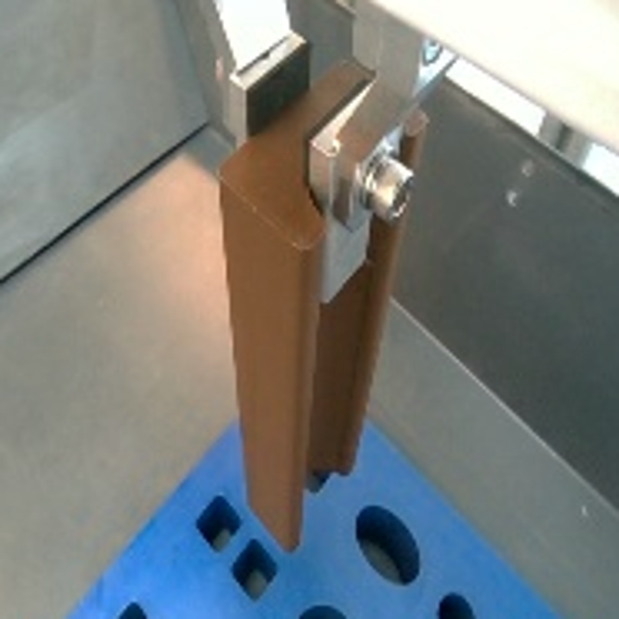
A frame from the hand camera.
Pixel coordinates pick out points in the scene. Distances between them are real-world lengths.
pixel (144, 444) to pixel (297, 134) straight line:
32.2 centimeters.
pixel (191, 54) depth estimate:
56.9 centimeters.
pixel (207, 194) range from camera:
54.0 centimeters.
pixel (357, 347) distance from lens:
18.8 centimeters.
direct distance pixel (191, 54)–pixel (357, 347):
46.3 centimeters.
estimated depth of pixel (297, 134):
13.3 centimeters.
